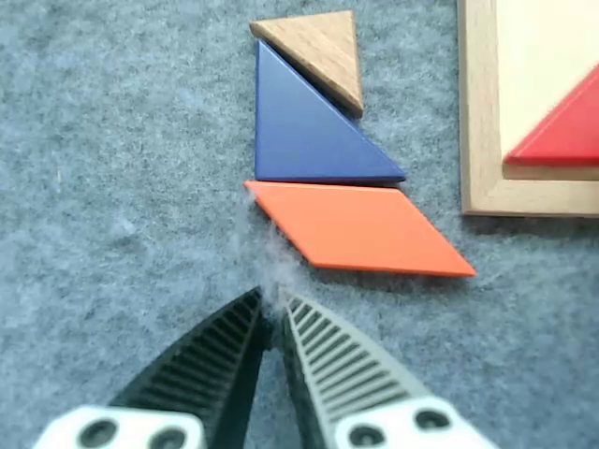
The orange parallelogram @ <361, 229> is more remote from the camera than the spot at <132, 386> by 39 millimeters.
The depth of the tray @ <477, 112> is 129 millimeters.
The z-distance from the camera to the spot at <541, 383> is 126 millimeters.
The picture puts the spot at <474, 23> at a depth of 133 millimeters.
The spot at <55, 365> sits 134 millimeters from the camera.
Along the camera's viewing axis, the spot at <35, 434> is 132 millimeters out.
